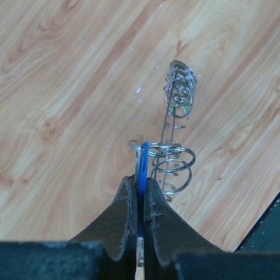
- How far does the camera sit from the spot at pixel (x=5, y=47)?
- 42.2 centimeters
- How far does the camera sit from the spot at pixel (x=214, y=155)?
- 37.7 centimeters
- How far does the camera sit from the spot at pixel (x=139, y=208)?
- 10.6 centimeters
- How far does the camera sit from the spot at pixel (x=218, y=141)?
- 37.8 centimeters
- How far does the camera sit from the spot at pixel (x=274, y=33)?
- 38.5 centimeters
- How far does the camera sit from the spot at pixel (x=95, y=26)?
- 41.1 centimeters
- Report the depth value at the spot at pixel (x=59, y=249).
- 3.4 centimeters
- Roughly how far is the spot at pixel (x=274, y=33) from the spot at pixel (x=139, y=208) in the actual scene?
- 36.1 centimeters
